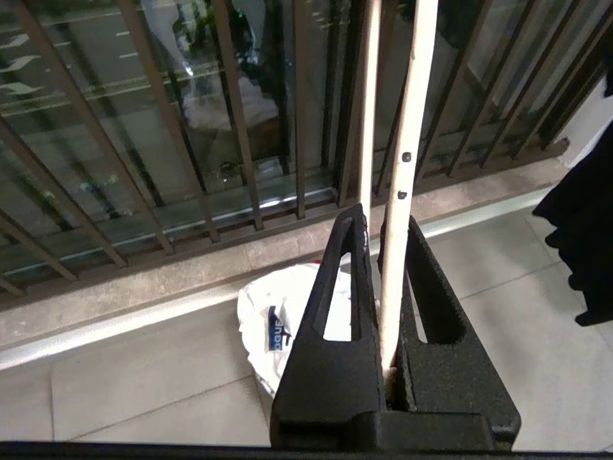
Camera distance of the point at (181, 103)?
Roughly 78.4 centimetres
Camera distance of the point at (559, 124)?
Roughly 134.1 centimetres
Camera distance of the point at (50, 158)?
Roughly 80.1 centimetres
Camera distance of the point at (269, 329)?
Roughly 101.8 centimetres
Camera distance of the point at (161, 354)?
Roughly 141.1 centimetres
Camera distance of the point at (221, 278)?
Roughly 124.9 centimetres
